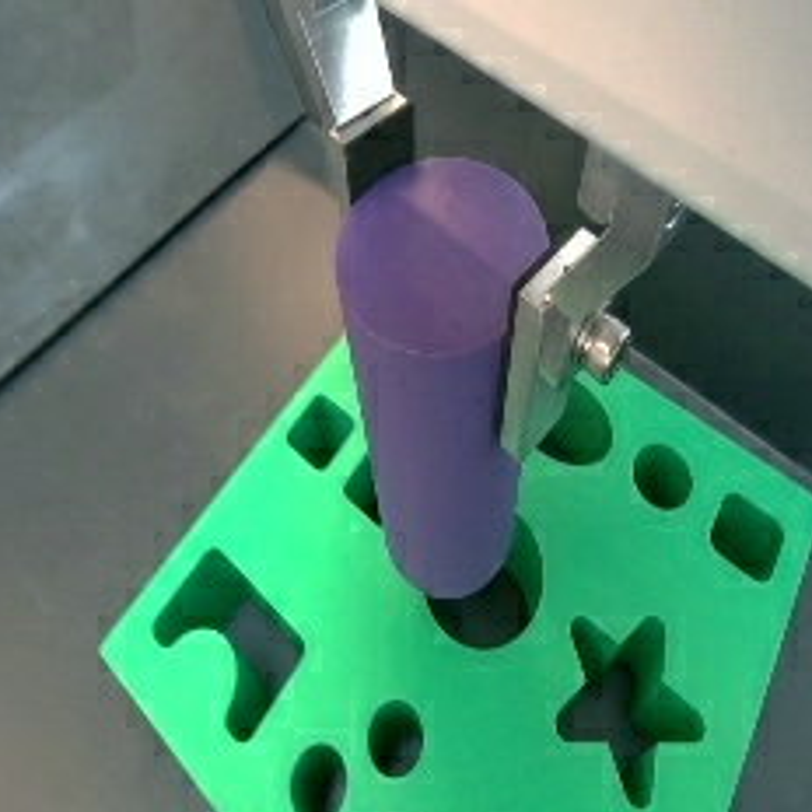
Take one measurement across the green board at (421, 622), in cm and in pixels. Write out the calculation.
Physical span: about 24.7 cm
Endpoints: (180, 545), (753, 728)
Apparent span = sqrt((753 - 180)^2 + (728 - 545)^2) = 602 px
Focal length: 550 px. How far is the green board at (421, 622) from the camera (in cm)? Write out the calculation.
Depth = focal length * physical span / apparent span = 550 * 24.7 / 602 = 22.6 cm
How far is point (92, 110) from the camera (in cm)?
38.5
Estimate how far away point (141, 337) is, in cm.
37.2
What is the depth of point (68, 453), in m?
0.34
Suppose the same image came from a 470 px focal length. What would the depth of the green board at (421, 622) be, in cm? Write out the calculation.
Depth = focal length * physical span / apparent span = 470 * 24.7 / 602 = 19.3 cm
